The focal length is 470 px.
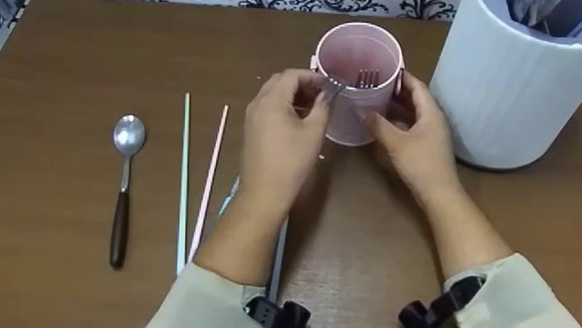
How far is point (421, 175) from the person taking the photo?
0.47m

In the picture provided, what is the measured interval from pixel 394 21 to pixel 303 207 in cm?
32.6

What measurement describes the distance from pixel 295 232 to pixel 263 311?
0.14 metres

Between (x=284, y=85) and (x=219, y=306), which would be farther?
(x=284, y=85)

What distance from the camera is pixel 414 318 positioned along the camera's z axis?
1.448 feet

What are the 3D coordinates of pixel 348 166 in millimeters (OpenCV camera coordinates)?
(69, 3, 564)

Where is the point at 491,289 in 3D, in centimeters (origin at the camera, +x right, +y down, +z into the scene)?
(17.6, 10.9, 41.3)

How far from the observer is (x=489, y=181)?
1.804 ft

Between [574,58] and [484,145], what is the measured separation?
146 millimetres

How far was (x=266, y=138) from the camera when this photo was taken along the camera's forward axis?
0.41 metres

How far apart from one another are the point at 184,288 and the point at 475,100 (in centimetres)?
33.0

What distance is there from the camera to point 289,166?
41.1 centimetres

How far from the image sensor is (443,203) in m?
0.46

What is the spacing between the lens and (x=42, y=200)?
21.75 inches

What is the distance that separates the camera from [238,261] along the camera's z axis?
395mm

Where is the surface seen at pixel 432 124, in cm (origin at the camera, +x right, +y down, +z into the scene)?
(14.7, -4.1, 48.6)

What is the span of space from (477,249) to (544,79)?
165 mm

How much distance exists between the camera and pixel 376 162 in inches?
22.18

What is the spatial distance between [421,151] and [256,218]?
0.608 feet
